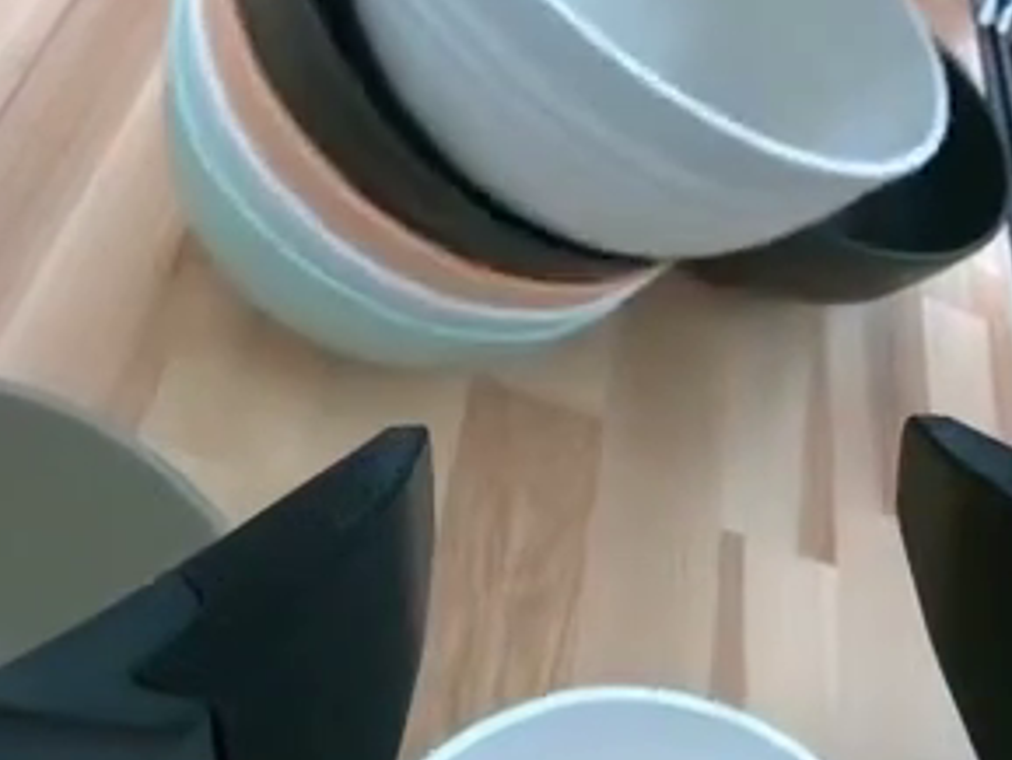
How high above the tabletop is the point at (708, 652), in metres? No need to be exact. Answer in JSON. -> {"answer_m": 0.00}
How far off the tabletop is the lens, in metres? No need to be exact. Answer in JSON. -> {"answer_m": 0.30}
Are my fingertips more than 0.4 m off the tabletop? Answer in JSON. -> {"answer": false}
